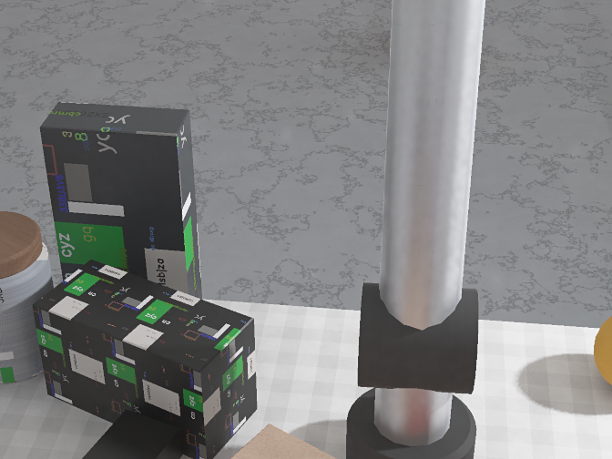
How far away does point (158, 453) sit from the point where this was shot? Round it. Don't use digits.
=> sixty-eight centimetres
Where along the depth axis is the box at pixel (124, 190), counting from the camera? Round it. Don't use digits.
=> seventy-five centimetres
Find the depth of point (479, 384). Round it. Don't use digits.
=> seventy-seven centimetres
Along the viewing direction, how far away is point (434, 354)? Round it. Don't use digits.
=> sixty-two centimetres
